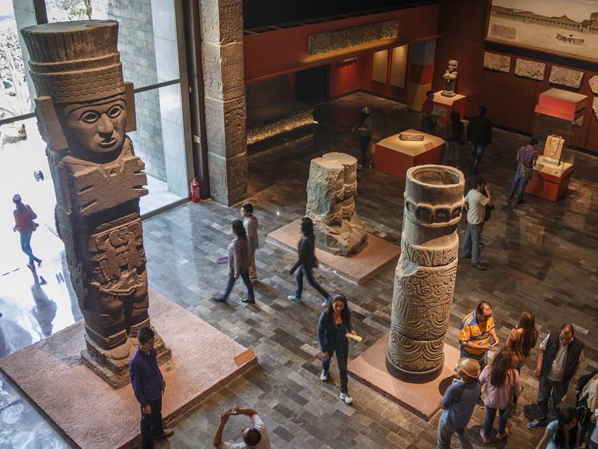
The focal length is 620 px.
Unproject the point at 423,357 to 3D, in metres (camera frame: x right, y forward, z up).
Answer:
(1.47, 7.20, -1.57)

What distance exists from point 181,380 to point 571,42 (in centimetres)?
1148

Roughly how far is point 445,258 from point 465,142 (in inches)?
354

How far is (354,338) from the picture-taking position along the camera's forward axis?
7093 millimetres

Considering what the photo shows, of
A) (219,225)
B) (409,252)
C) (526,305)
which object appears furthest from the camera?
(219,225)

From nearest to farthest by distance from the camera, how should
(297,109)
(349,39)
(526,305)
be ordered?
(526,305) → (349,39) → (297,109)

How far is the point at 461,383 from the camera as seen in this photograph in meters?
5.68

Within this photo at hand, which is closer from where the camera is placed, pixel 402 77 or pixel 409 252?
pixel 409 252

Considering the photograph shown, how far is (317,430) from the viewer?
267 inches

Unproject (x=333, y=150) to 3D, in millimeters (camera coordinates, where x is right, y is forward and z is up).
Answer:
(812, 14331, 1709)

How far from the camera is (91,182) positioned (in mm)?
6289

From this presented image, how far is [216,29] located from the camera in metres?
10.4

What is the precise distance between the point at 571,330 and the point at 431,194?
6.79 feet

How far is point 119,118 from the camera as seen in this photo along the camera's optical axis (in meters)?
6.37

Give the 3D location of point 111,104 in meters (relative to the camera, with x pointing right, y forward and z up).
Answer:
(-1.85, 6.26, 1.18)

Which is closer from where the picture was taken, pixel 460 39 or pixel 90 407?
pixel 90 407

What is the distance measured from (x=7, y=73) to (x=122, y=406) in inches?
198

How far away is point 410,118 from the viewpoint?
16.5 m

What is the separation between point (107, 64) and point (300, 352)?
13.5 feet

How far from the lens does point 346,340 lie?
22.4ft

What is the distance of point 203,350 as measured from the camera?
25.7 feet

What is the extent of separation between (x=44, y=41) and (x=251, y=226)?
12.5 feet

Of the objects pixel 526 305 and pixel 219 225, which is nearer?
pixel 526 305
